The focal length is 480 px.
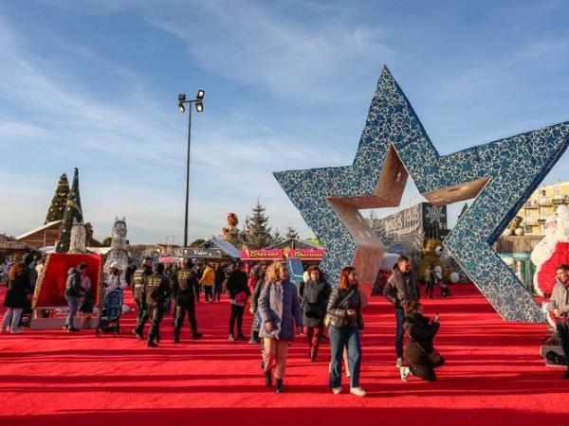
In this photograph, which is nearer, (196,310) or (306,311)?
(306,311)

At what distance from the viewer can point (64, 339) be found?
9.45 metres

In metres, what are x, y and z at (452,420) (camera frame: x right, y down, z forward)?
(1.55, 1.92, 4.39)

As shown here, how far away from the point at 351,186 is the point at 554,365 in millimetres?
6866

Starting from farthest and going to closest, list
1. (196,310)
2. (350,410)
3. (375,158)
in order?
1. (196,310)
2. (375,158)
3. (350,410)

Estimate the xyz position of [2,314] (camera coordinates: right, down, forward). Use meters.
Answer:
(-8.03, 2.91, 14.05)

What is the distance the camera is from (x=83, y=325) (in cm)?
1078

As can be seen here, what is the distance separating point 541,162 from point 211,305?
1153cm

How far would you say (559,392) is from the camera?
5307 mm

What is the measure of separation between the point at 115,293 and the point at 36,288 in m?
2.01

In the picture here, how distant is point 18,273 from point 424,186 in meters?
9.05

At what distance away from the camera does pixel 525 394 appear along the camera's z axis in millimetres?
5244

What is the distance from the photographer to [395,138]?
467 inches

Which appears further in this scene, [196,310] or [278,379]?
[196,310]

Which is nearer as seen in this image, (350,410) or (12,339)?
(350,410)

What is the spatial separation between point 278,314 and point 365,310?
9.70 metres

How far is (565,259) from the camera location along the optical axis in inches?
315

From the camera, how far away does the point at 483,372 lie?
248 inches

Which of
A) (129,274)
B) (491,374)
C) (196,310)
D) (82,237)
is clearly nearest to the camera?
(491,374)

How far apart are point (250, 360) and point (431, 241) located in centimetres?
2198

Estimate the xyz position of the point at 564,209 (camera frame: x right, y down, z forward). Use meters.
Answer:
(5.00, -0.06, 8.43)

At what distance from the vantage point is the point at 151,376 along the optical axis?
6252mm

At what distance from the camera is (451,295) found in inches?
860
